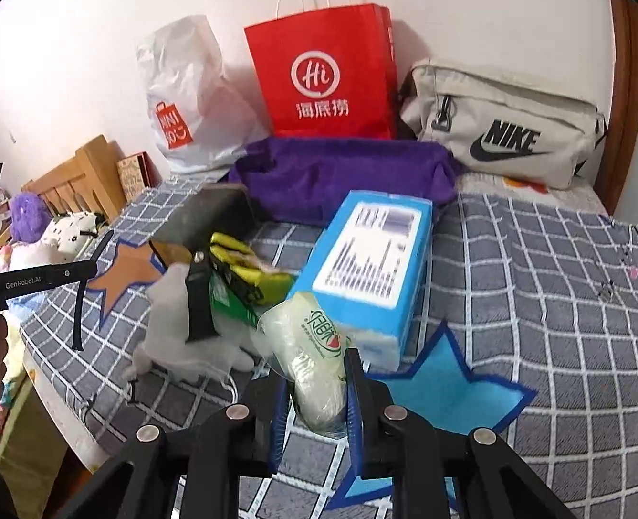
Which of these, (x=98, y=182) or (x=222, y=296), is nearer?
(x=222, y=296)

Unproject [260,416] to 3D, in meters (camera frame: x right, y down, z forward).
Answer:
(-0.016, 0.044, 0.072)

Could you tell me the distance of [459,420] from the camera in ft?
0.560

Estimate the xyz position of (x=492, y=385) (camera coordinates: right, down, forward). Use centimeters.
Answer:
(13.2, 9.3, 18.0)

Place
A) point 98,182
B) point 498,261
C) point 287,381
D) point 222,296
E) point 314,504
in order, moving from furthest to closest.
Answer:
point 98,182
point 498,261
point 222,296
point 314,504
point 287,381

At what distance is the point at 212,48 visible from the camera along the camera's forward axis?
16.01 inches

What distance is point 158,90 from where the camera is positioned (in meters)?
0.425

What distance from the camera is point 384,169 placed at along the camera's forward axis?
0.445 m

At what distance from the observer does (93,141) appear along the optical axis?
73.6 cm

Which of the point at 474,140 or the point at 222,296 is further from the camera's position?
the point at 474,140

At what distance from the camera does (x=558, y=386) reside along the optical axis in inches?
6.51

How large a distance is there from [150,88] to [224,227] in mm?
374

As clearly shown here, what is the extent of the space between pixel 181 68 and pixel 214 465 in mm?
566

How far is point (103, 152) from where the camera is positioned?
0.789m

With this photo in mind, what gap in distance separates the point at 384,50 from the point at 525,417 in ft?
1.661

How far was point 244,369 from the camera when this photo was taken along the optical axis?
23.1 centimetres

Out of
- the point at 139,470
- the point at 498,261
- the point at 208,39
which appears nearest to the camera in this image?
the point at 139,470

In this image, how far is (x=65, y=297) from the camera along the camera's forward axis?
354mm

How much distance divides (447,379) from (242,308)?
0.176m

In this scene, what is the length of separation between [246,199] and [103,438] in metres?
0.324

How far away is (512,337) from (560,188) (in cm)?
35.5

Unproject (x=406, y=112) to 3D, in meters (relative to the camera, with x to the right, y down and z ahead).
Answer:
(0.149, -0.254, 0.445)
